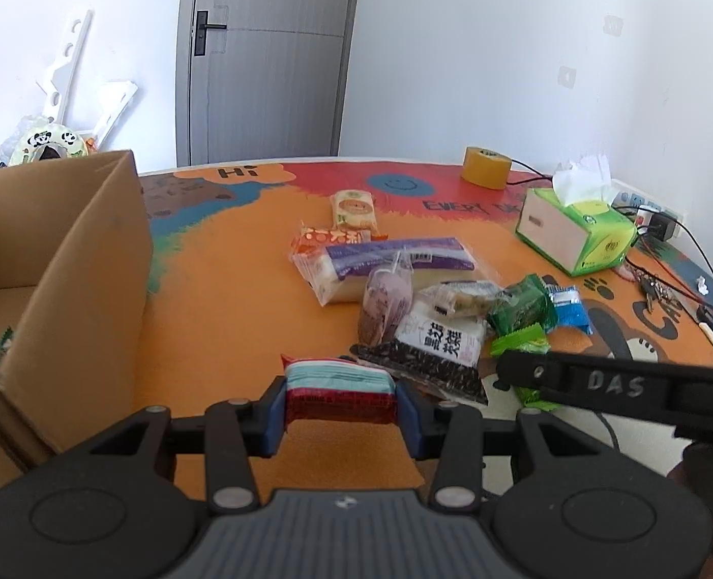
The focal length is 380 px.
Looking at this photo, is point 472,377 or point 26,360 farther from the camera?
point 472,377

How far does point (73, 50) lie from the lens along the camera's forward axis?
1040 millimetres

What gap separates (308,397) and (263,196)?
0.318 m

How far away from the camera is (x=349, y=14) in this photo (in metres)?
1.545

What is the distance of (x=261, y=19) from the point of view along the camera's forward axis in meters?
1.409

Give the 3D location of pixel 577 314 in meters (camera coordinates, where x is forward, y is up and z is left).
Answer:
(0.253, -0.018, -0.168)

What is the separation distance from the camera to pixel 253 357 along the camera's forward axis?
0.207 metres

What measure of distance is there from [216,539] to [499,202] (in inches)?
21.07

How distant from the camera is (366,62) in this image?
154.6 cm

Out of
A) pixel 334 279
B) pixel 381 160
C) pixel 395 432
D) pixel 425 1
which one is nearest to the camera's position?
pixel 395 432

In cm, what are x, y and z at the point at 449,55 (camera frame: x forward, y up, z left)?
(106.6, 78.4, -31.7)

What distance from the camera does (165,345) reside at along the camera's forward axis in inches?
7.96

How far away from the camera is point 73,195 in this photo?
19.1 cm

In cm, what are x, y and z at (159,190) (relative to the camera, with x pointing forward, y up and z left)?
(39.4, 11.8, 23.1)

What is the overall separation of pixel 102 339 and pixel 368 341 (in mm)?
138

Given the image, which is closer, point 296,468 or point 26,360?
point 26,360

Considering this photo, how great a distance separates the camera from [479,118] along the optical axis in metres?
1.027

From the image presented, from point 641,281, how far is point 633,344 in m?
0.146

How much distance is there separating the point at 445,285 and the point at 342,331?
7.0 centimetres

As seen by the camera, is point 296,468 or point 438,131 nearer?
point 296,468

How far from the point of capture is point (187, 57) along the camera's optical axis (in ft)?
4.477

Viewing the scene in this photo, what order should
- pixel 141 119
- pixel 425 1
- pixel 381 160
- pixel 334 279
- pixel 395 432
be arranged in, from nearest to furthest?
pixel 395 432 < pixel 334 279 < pixel 381 160 < pixel 425 1 < pixel 141 119

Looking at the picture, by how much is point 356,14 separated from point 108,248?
76.41 inches
